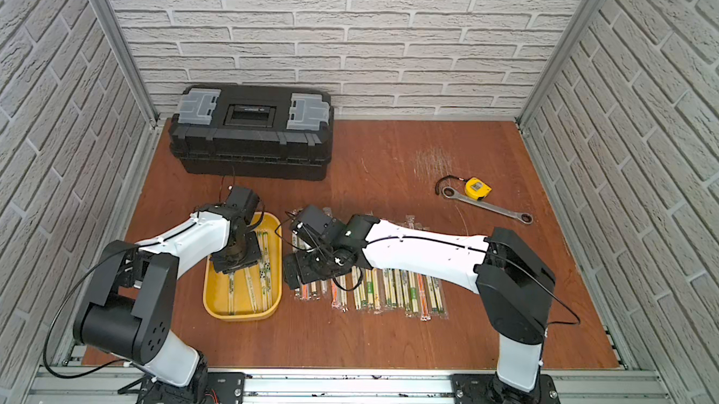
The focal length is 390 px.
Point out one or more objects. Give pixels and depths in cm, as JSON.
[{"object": "silver metal wrench", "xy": [451, 193], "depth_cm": 105.3}]
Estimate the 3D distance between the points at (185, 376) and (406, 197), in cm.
66.3
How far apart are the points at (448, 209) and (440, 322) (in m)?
0.30
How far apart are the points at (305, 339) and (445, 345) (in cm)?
29.6
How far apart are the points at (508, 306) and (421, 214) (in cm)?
55.9
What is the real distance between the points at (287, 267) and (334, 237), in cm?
14.9
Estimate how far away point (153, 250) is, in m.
0.50
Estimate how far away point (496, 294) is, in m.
0.46
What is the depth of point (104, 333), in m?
0.45
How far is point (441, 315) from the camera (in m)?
0.85
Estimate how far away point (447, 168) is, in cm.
111.2
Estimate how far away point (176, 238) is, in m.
0.55
